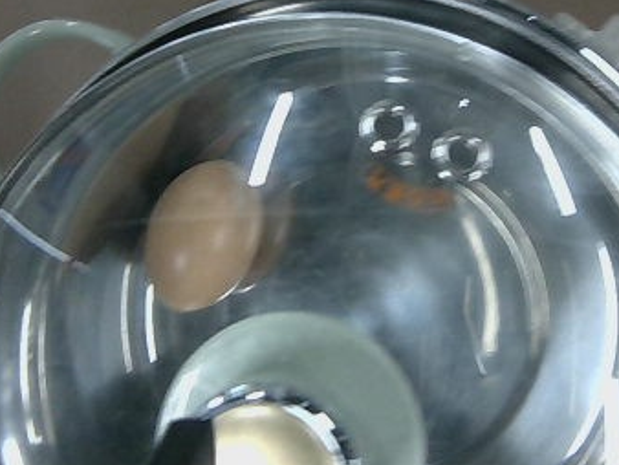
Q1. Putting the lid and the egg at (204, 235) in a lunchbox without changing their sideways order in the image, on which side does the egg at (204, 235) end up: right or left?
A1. left

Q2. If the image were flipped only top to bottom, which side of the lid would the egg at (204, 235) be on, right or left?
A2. left

